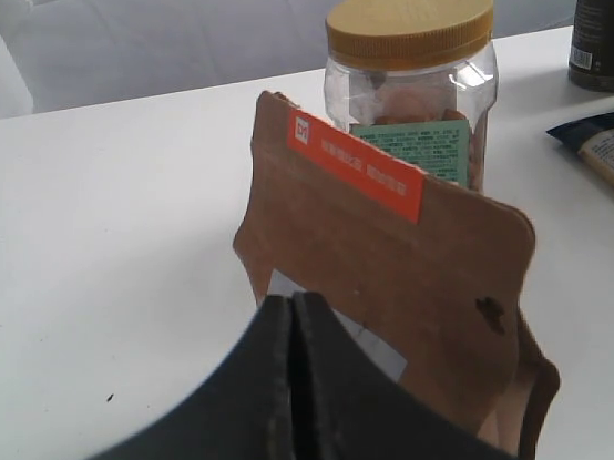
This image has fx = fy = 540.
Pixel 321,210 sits two hundred nineteen millimetres from the camera.
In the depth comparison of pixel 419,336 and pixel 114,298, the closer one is pixel 419,336.
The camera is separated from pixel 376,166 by one hundred eighty-two millimetres.
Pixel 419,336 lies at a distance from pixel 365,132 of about one hundred fourteen millimetres.
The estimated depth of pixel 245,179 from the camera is four hundred eighty-three millimetres.
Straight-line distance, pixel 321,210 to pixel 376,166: forty-three millimetres.
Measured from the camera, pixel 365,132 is two hundred seventy-one millimetres away.
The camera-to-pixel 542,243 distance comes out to three hundred sixty-eight millimetres.
